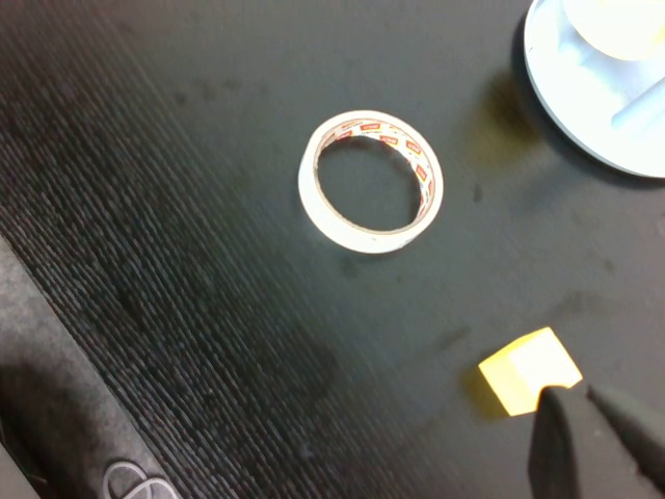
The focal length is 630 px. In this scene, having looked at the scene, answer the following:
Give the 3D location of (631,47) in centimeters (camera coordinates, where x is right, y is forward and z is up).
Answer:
(19.3, 39.7, 13.2)

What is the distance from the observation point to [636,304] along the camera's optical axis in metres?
0.415

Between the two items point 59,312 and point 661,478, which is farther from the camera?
point 59,312

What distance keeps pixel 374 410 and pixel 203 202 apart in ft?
0.500

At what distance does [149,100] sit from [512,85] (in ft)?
0.818

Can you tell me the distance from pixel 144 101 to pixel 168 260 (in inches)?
3.90

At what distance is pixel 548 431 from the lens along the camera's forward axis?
0.347 feet

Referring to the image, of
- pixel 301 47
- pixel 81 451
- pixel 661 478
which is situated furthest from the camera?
pixel 301 47

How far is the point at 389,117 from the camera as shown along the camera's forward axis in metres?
0.390

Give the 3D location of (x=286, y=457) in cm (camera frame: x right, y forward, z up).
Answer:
(-2.0, 32.8, -10.5)

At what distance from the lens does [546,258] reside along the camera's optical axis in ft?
1.340

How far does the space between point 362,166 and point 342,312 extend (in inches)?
3.80

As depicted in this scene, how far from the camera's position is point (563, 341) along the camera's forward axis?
0.393 m

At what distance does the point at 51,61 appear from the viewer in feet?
1.194

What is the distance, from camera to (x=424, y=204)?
389mm

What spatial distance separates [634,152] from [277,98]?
257 mm

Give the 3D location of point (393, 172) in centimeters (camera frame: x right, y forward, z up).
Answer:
(4.4, 40.1, 5.4)

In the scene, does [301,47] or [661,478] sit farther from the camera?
[301,47]

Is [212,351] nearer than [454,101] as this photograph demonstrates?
Yes

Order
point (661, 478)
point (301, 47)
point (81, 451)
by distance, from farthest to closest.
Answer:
point (301, 47)
point (81, 451)
point (661, 478)

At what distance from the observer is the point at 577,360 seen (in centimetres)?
39.1

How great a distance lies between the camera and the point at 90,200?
1.132 feet

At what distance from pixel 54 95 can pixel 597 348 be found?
35.9cm
